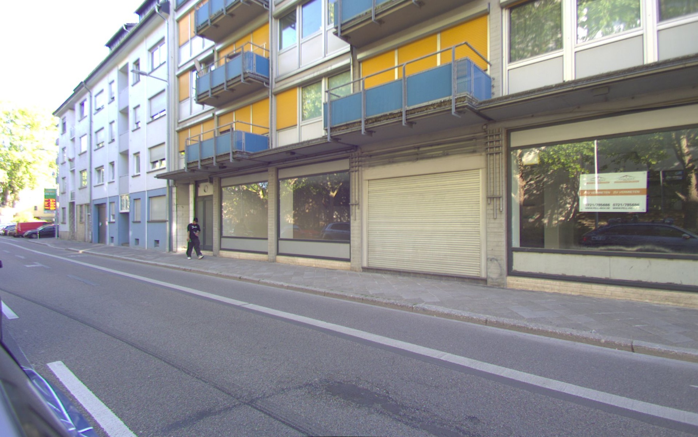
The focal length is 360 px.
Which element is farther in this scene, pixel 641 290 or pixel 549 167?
pixel 549 167

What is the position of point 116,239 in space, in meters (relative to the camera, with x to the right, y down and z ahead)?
(-15.41, 1.45, 24.67)

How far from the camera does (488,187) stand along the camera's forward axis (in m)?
8.00

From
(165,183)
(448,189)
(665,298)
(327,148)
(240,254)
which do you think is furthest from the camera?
(165,183)

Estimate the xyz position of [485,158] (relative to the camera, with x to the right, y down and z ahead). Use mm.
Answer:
(3194, -1285, 8143)

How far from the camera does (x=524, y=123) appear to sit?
25.0 ft

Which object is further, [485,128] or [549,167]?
[549,167]

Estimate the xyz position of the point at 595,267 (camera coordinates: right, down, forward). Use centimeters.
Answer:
(470, 92, 678)

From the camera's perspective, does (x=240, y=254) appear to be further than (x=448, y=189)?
Yes

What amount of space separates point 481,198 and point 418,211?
1614mm

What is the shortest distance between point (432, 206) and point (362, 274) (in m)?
2.66

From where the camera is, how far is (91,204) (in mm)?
28835

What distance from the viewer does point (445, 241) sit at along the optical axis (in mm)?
8792

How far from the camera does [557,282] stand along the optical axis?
7.20 metres

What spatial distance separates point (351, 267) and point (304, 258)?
7.09 ft

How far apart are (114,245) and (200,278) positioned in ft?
60.0

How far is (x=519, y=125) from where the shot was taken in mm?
7663

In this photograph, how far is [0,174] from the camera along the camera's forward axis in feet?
230

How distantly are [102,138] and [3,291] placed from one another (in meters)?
23.1

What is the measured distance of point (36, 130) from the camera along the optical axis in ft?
251

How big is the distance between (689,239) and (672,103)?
46.8 ft

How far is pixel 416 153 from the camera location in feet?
30.7

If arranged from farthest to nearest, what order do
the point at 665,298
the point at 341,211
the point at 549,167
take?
the point at 341,211 → the point at 549,167 → the point at 665,298
